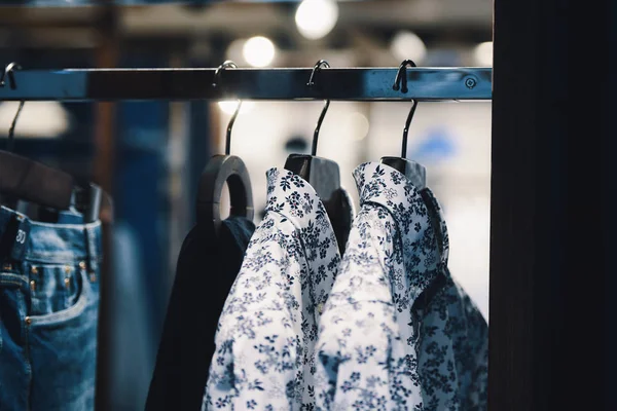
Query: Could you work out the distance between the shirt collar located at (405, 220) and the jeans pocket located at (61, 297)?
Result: 362 mm
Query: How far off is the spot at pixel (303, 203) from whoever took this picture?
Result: 903 mm
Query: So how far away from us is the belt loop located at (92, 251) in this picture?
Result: 1107 mm
